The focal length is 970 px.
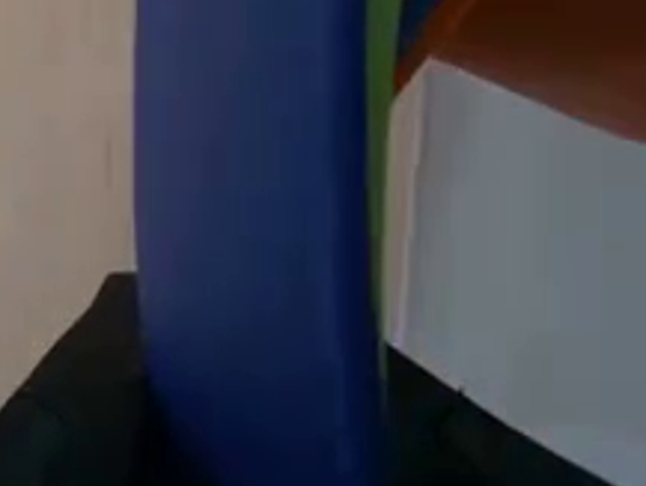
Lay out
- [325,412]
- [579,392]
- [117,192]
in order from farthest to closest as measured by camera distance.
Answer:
[117,192] > [579,392] > [325,412]

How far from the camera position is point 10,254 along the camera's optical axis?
25.7cm

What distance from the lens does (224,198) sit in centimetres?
7.1

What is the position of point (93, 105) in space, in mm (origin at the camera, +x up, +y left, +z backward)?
(36, 61, -248)

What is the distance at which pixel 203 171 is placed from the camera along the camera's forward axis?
7.4 cm

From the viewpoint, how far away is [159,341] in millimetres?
80

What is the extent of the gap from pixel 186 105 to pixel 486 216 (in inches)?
5.96

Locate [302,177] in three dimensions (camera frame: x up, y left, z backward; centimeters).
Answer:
(0.4, 0.1, -6.1)

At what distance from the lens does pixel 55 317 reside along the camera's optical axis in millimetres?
253

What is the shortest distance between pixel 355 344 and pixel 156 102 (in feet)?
0.109

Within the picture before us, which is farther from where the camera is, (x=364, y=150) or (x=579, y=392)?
(x=579, y=392)

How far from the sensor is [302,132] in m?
0.061

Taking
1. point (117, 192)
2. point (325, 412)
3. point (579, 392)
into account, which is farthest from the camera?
point (117, 192)

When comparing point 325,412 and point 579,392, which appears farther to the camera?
point 579,392

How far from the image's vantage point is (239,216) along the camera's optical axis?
68 mm

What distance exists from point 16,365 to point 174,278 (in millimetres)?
196

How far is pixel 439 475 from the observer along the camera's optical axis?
67 millimetres

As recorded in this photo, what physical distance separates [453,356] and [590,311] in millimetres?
30

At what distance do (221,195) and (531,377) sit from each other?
0.160m

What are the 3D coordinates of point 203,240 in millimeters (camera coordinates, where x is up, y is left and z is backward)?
(0, 9, -73)

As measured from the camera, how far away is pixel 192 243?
0.075 metres

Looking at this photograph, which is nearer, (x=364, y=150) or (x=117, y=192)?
(x=364, y=150)

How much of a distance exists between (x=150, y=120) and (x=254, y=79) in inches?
0.78
